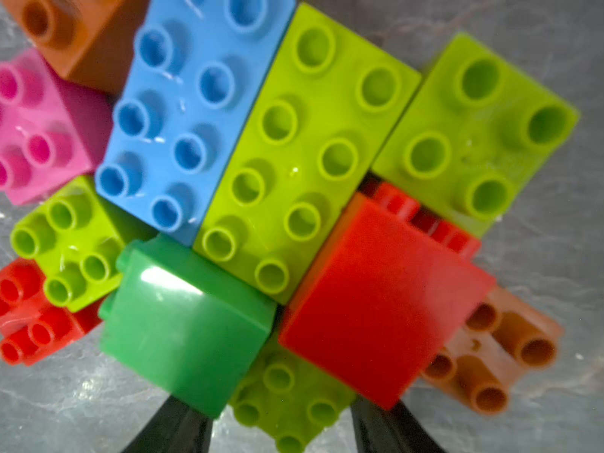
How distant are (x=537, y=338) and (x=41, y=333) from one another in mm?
146

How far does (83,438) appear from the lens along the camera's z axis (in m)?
0.115

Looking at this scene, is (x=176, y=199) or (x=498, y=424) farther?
(x=498, y=424)

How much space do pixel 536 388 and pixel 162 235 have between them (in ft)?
0.439

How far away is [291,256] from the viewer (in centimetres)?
6.6

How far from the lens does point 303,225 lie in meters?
0.063

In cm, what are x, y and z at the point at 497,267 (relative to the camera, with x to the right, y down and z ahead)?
(6.3, 1.2, 8.7)

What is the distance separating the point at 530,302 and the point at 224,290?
9.8 centimetres

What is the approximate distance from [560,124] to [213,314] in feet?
0.276

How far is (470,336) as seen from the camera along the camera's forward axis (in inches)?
2.84

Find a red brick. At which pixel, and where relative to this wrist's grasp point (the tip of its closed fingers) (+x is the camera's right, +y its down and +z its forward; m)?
(384,298), offset (0.025, -0.035, -0.038)

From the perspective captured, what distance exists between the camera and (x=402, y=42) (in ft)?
0.243

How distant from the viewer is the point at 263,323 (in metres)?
0.061

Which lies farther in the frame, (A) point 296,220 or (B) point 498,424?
(B) point 498,424

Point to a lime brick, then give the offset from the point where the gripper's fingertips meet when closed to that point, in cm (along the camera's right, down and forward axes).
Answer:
[287, 400], offset (0.3, -0.2, -2.0)

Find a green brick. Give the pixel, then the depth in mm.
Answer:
(185, 325), 61 mm

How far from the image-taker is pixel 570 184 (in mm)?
81

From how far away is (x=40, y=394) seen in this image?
111 millimetres

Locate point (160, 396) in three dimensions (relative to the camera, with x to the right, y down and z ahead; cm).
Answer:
(-6.3, 7.0, 10.7)
